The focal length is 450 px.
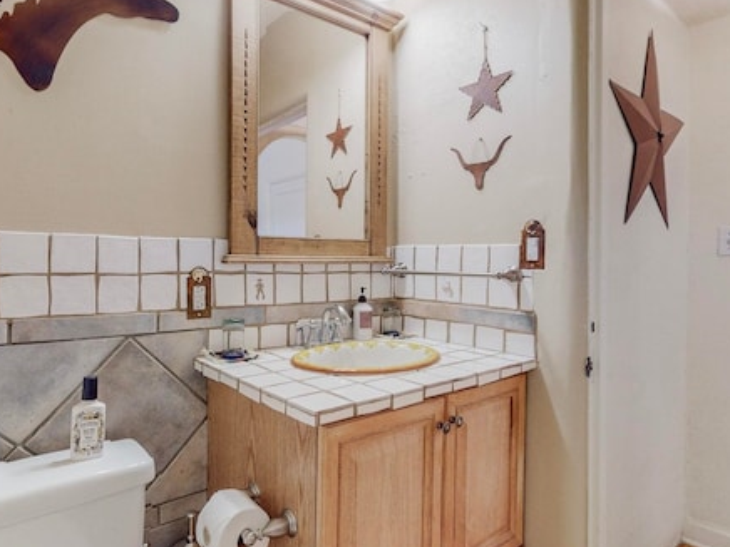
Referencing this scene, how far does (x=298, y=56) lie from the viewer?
147 centimetres

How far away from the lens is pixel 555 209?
1.38 meters

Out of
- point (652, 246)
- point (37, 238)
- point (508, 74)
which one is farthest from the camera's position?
point (652, 246)

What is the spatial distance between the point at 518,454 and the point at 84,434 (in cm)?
118

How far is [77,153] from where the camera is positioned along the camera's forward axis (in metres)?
0.99

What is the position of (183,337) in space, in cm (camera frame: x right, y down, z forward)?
(-51, 18, 118)

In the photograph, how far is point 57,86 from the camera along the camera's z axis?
0.96m

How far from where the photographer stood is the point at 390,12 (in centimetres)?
169

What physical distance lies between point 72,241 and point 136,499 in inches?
23.8

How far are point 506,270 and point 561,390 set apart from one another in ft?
1.23

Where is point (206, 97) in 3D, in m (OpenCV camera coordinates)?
(-0.46, -0.51, 1.23)

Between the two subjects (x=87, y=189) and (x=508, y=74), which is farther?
(x=508, y=74)

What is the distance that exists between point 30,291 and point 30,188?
0.79 ft

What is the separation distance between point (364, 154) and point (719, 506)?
2.02 meters

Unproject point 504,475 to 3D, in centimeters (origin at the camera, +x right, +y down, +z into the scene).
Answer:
(39, 58, 139)

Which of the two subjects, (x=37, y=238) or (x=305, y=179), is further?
(x=305, y=179)

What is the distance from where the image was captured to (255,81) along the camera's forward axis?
1303 millimetres

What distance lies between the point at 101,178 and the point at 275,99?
0.60 metres

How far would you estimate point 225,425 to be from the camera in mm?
1155

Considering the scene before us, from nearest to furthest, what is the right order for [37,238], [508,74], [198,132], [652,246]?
[37,238] < [198,132] < [508,74] < [652,246]

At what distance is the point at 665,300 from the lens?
1962mm

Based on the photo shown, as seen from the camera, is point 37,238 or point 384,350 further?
point 384,350

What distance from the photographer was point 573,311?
54.2 inches
